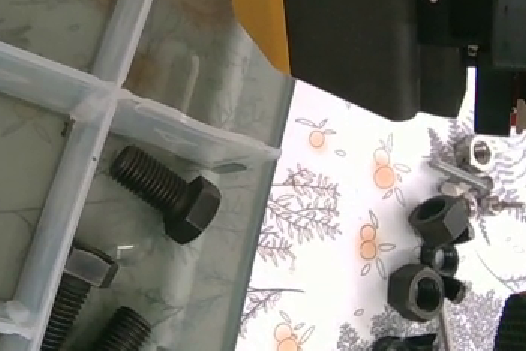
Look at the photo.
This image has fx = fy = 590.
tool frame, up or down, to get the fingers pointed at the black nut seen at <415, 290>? down
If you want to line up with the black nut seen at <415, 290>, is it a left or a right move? right
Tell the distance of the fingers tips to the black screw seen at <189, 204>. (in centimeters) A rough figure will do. 13
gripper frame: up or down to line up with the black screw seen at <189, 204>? down
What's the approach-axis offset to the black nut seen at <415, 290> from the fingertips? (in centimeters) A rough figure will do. 15
